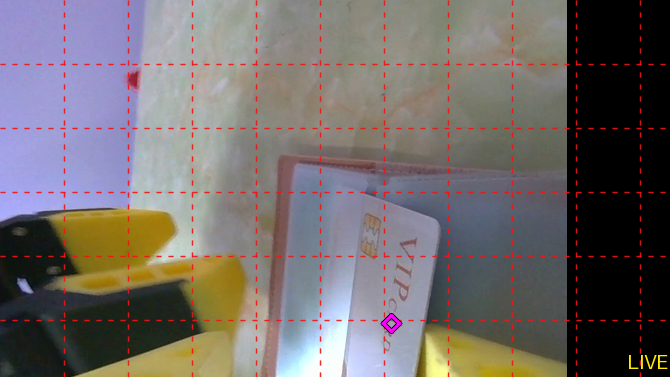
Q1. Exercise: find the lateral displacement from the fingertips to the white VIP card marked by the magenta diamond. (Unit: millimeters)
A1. right by 17

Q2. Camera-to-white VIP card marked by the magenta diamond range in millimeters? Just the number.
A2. 93

